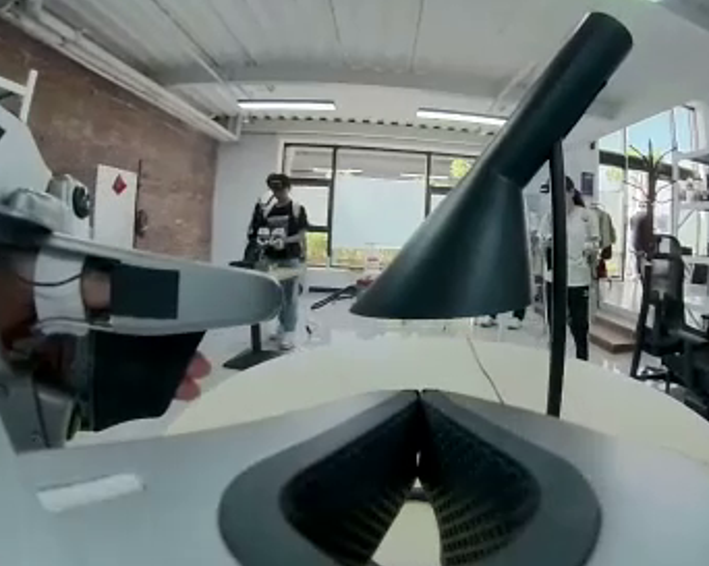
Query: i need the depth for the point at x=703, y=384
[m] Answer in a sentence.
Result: The camera is separated from the point at x=703, y=384 by 0.831 meters.
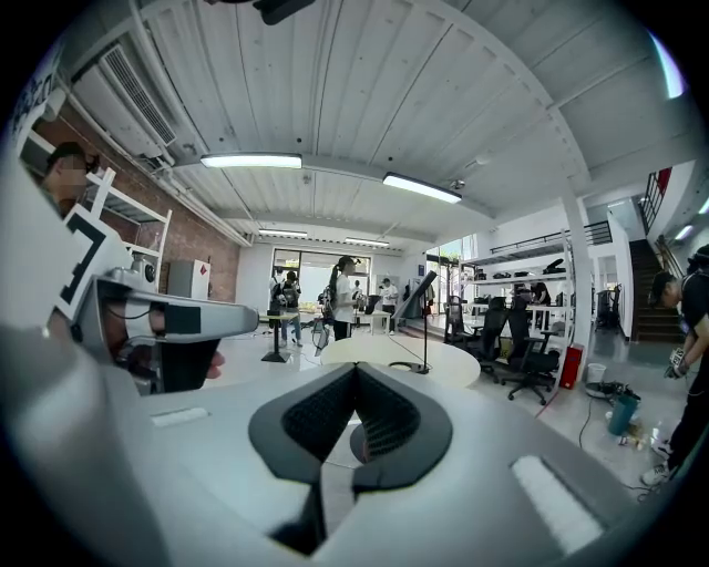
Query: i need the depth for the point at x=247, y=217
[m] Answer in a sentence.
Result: The camera is separated from the point at x=247, y=217 by 2.796 meters.
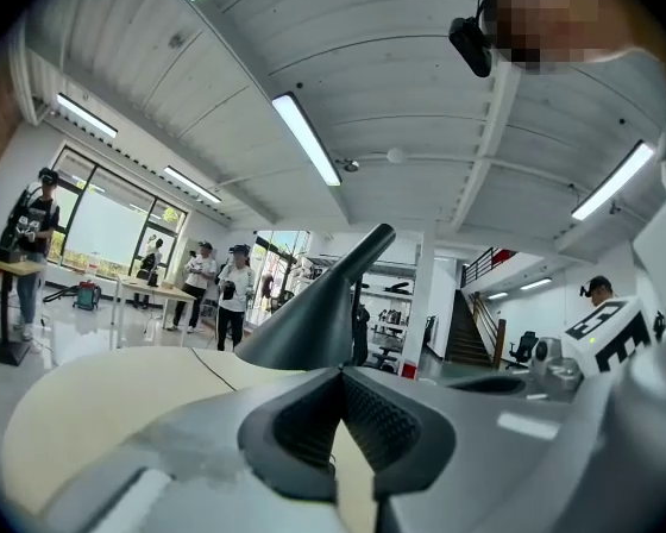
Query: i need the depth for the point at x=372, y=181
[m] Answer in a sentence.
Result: The camera is separated from the point at x=372, y=181 by 2.009 meters.
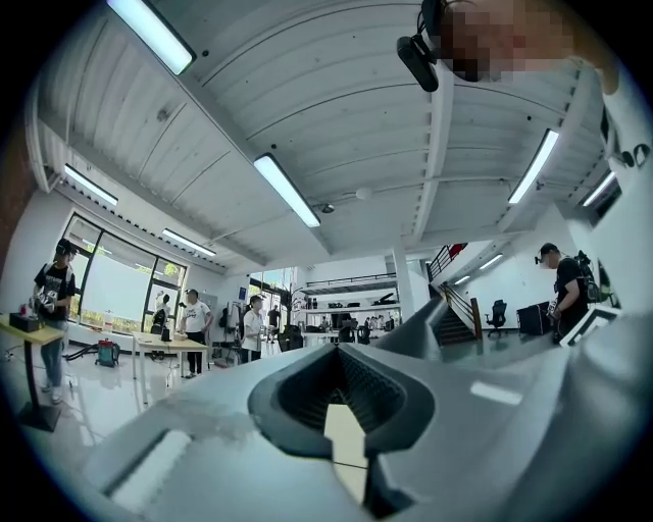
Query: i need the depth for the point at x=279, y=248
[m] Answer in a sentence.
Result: The camera is separated from the point at x=279, y=248 by 2.950 meters.
